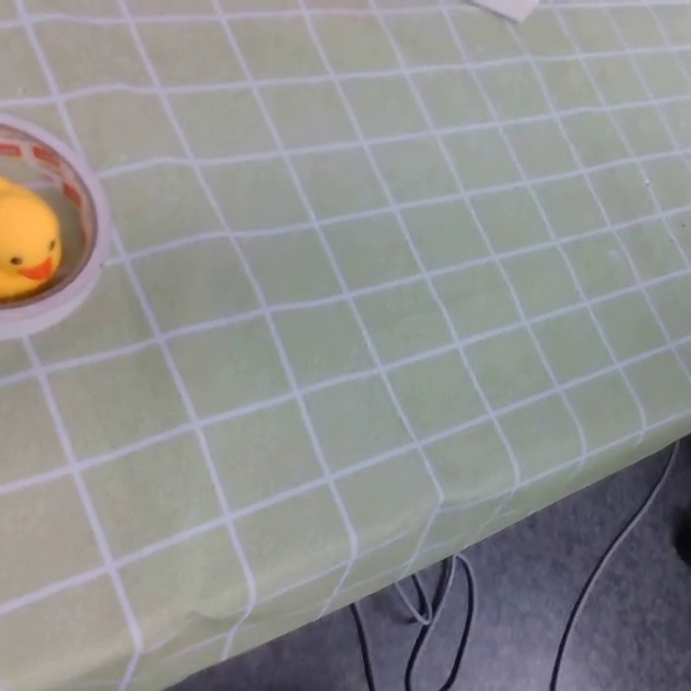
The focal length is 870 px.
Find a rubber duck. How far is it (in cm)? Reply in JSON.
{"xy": [19, 229], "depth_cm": 31.9}
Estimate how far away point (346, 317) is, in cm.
41.3
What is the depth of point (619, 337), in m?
0.497
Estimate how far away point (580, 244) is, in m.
0.511
